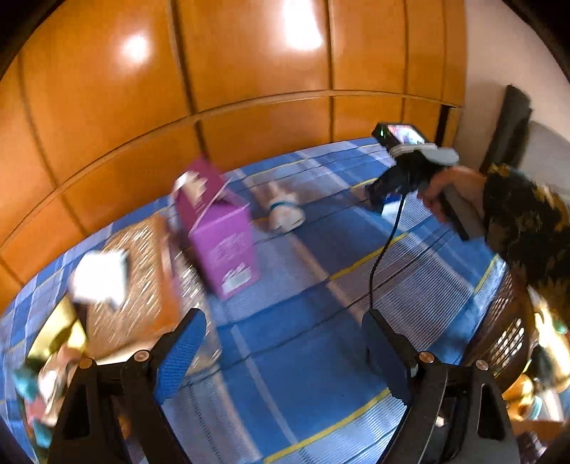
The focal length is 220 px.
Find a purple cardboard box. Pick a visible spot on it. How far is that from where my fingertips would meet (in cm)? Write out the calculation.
Where the fingertips would meet: at (283, 306), depth ~ 13.1 cm
Purple cardboard box: at (214, 216), depth ~ 19.6 cm
Ahead = object depth - fingertip depth = 19.6 - 13.1 = 6.5 cm
Right of the fingertips ~ -6.4 cm
Down from the fingertips ~ -6.5 cm
Distance = sqrt(ahead**2 + right**2 + down**2) = sqrt(6.5**2 + (-6.4)**2 + (-6.5)**2) = 11.2 cm
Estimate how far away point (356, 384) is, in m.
0.184
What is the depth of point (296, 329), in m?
0.236
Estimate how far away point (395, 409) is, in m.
0.157
